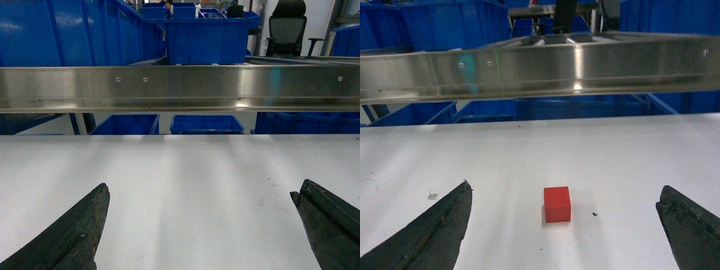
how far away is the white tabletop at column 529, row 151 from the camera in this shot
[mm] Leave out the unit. 457
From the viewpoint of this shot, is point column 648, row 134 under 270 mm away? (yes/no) no
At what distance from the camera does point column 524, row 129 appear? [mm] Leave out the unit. 527
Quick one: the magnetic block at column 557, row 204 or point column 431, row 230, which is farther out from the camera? magnetic block at column 557, row 204
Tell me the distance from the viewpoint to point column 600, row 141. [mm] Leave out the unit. 474
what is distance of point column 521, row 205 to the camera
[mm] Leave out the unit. 348
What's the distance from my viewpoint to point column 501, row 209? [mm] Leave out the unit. 344
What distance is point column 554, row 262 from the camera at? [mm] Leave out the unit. 273
